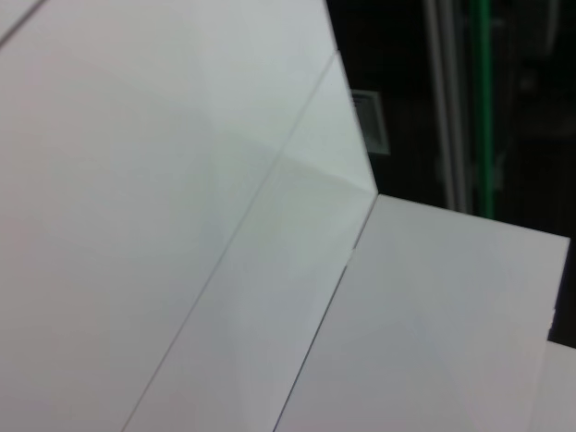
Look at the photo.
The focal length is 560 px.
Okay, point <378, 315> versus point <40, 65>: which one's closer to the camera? point <40, 65>
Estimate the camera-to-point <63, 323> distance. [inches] 19.9
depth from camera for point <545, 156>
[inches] 127.1
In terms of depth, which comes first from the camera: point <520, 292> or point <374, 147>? point <520, 292>
